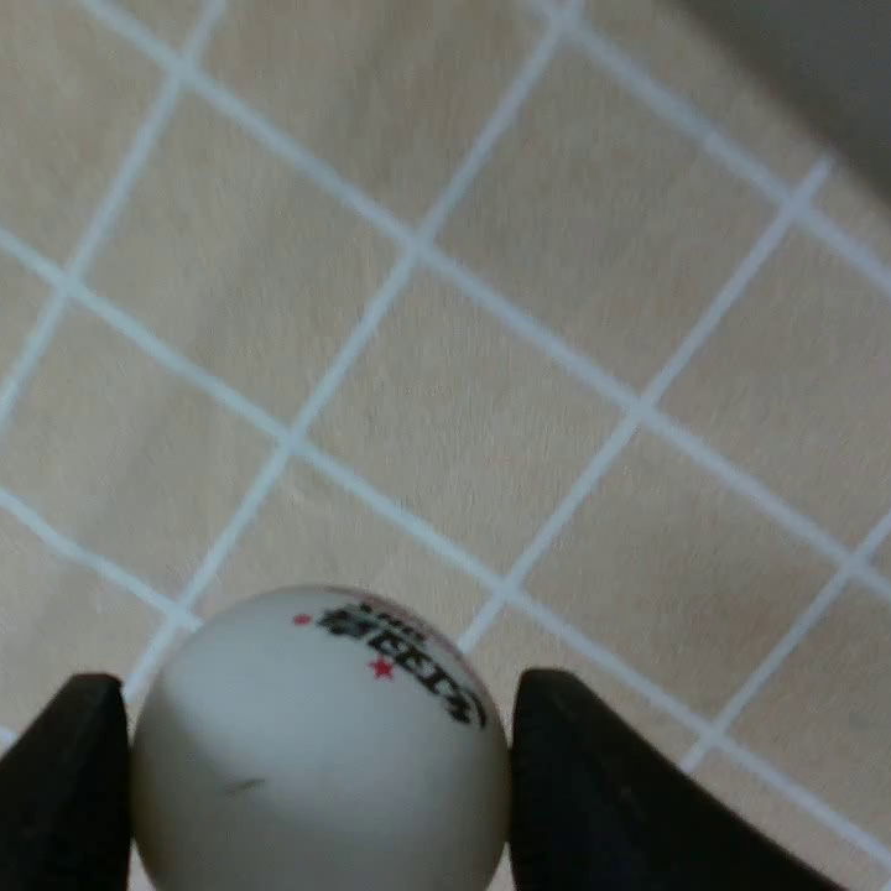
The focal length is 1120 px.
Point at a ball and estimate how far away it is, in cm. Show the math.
Position in the image: (318, 756)
Endpoints: (135, 738), (504, 738)
Span in pixels = 504 − 135 = 369 px
True span ≈ 3.5 cm
Depth = focal length × true span ÷ span in pixels = 1120 × 3.5 ÷ 369 = 10.6 cm
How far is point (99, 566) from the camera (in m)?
0.214
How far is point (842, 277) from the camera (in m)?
0.194
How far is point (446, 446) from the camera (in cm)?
20.5
